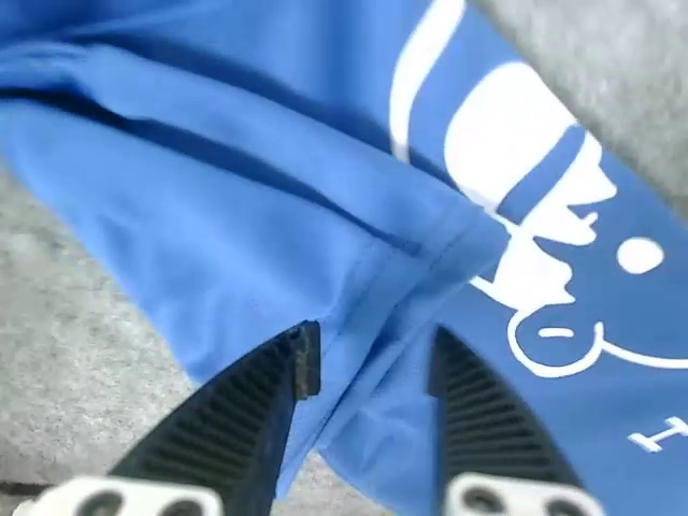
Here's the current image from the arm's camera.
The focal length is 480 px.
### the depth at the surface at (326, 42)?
11.5 cm

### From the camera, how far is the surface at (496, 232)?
12.9 cm

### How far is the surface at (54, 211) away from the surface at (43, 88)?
3.8 cm

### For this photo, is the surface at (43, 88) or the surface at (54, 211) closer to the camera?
The surface at (43, 88)

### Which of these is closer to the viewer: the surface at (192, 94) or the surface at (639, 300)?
The surface at (192, 94)

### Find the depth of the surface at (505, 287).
14.3 cm

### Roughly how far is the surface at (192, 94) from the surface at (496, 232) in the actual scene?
8.5 cm

